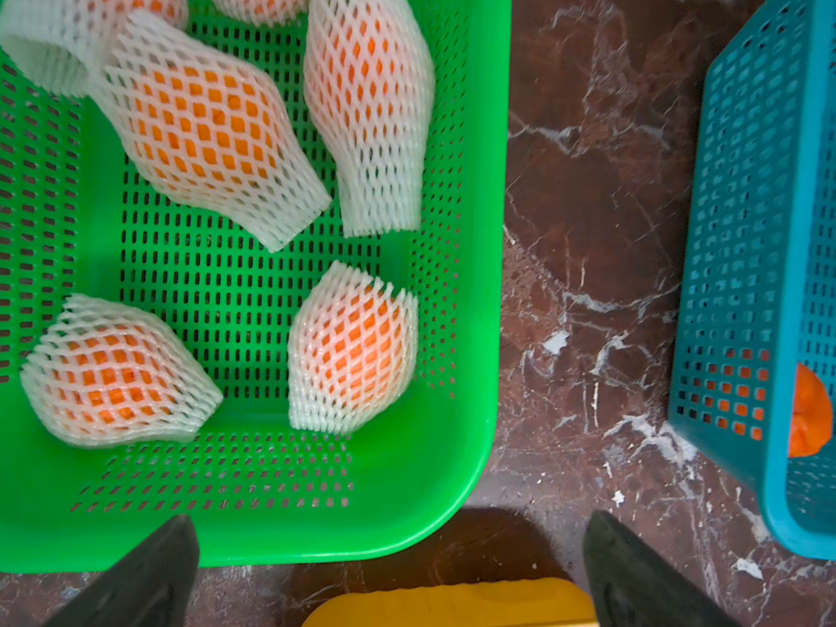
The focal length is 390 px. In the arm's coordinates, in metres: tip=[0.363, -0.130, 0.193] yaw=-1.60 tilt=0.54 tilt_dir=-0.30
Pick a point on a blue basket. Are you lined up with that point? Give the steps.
Blue basket: at (827, 309)
Going straight down, the gripper lands at: (354, 420)
Error right in the image ≈ 0.398 m
Error up in the image ≈ 0.061 m
Image right, in the arm's axes = (cos(yaw), sin(yaw)) = (cos(-1.60), sin(-1.60)) = (-0.029, -1.000)
Image up, in the arm's axes = (-sin(yaw), cos(yaw)) = (1.000, -0.029)
Move = error right × image right + error up × image up = 0.398 × (-0.029, -1.000) + 0.061 × (1.000, -0.029) = (0.049, -0.400) m
Target = tip + move = (0.363, -0.130) + (0.049, -0.400) = (0.412, -0.530) m
Distance to move = √(0.049² + (-0.400)²) = 0.403 m
Lined up (within 0.02 m)? 0.403 ≥ 0.02, so no
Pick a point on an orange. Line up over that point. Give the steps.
Orange: at (812, 422)
Going straight down, the gripper lands at: (354, 420)
Error right in the image ≈ 0.280 m
Error up in the image ≈ -0.008 m
Image right, in the arm's axes = (cos(yaw), sin(yaw)) = (cos(-1.60), sin(-1.60)) = (-0.029, -1.000)
Image up, in the arm's axes = (-sin(yaw), cos(yaw)) = (1.000, -0.029)
Move = error right × image right + error up × image up = 0.280 × (-0.029, -1.000) + (-0.008) × (1.000, -0.029) = (-0.016, -0.280) m
Target = tip + move = (0.363, -0.130) + (-0.016, -0.280) = (0.347, -0.410) m
Distance to move = √((-0.016)² + (-0.280)²) = 0.280 m
Already lined up (within 0.02 m)? 0.280 ≥ 0.02, so no
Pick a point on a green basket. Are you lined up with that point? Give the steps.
Green basket: at (7, 213)
Going straight down, the gripper lands at: (354, 420)
Error right in the image ≈ -0.174 m
Error up in the image ≈ 0.104 m
Image right, in the arm's axes = (cos(yaw), sin(yaw)) = (cos(-1.60), sin(-1.60)) = (-0.029, -1.000)
Image up, in the arm's axes = (-sin(yaw), cos(yaw)) = (1.000, -0.029)
Move = error right × image right + error up × image up = -0.174 × (-0.029, -1.000) + 0.104 × (1.000, -0.029) = (0.109, 0.171) m
Target = tip + move = (0.363, -0.130) + (0.109, 0.171) = (0.472, 0.041) m
Distance to move = √(0.109² + 0.171²) = 0.203 m
Lined up (within 0.02 m)? 0.203 ≥ 0.02, so no
